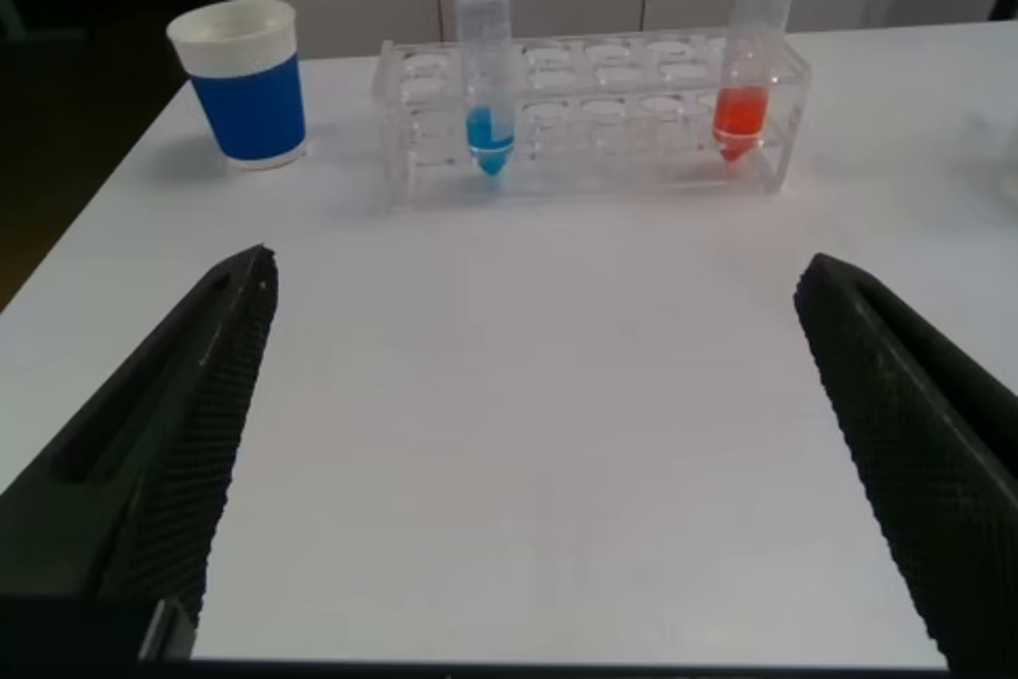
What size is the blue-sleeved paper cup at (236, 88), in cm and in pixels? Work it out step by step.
Physical span ≈ 10.6 cm
Edge pixels: (229, 3), (244, 167)
Apparent span = √((244 − 229)² + (167 − 3)²) = 165 px
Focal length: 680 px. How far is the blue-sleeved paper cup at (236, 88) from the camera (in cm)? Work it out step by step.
Depth = focal length × physical span ÷ apparent span = 680 × 10.6 ÷ 165 = 43.7 cm
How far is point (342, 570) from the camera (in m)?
0.244
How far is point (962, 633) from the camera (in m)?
0.075
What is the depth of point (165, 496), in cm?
7.8
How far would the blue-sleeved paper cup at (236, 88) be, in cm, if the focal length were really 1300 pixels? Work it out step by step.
Depth = focal length × physical span ÷ apparent span = 1300 × 10.6 ÷ 165 = 83.5 cm
